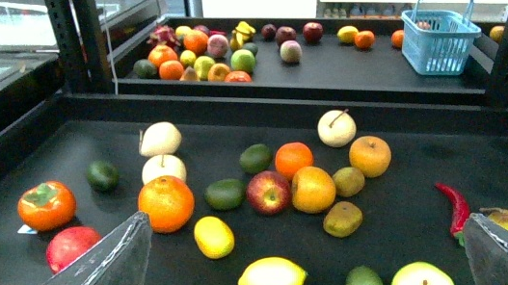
What's the grasp width for the smaller yellow fruit?
7.7 cm
Depth to the lemon, please.
53.3 cm
Farther one, the blue basket or the black shelf tray?
the blue basket
Is the smaller yellow fruit or is the red chilli the farther one from the camera?
the red chilli
